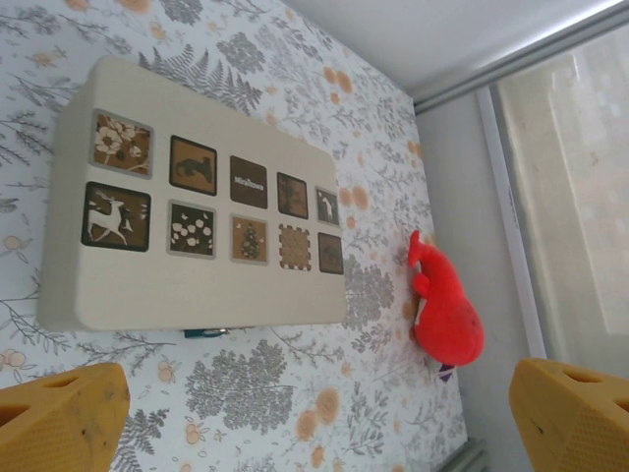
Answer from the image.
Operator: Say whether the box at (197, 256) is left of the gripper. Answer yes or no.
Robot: Yes
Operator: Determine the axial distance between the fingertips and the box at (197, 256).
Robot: 16.8 cm
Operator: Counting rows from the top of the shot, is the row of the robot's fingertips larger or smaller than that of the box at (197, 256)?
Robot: Larger
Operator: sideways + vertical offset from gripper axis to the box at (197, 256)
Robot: 8.3 cm to the left and 5.7 cm down
